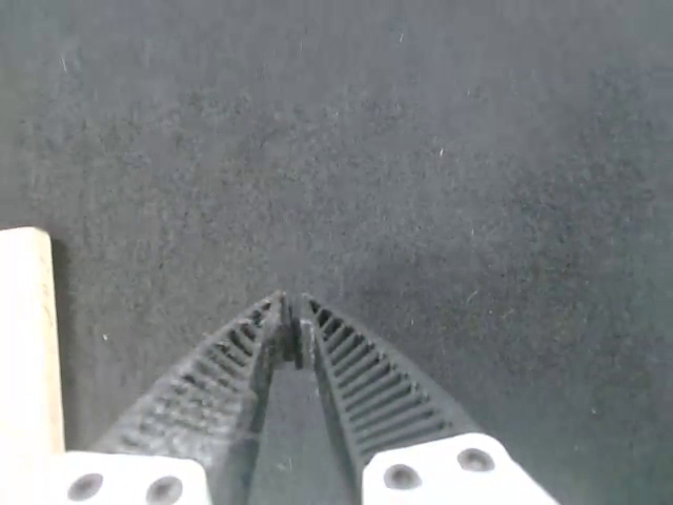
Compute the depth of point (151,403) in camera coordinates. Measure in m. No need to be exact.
0.09
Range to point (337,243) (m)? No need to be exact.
0.17
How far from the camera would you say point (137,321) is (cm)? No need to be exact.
16
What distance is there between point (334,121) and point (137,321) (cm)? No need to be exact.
10
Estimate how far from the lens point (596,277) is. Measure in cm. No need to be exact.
16
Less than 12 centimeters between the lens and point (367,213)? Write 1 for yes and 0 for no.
0
